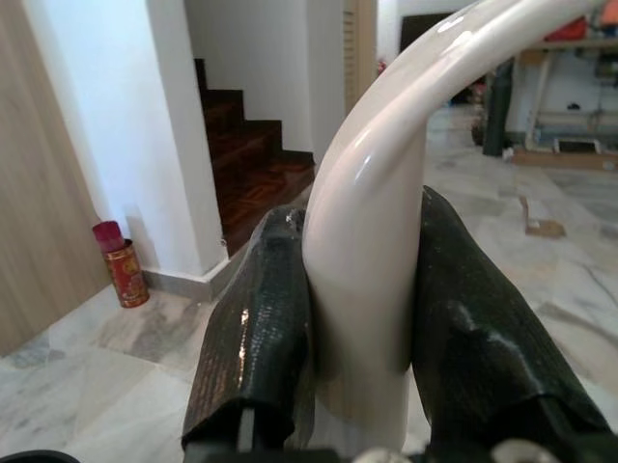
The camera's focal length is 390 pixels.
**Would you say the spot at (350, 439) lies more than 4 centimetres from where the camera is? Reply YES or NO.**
YES

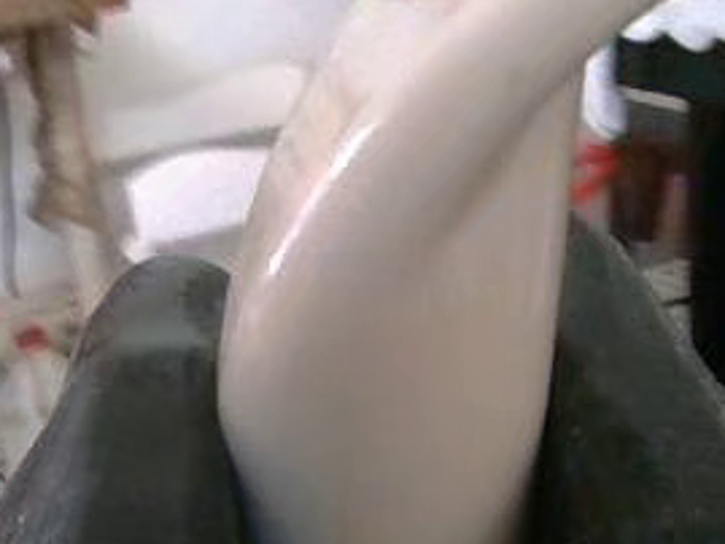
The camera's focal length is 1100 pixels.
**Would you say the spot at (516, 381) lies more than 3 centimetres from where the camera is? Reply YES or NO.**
YES

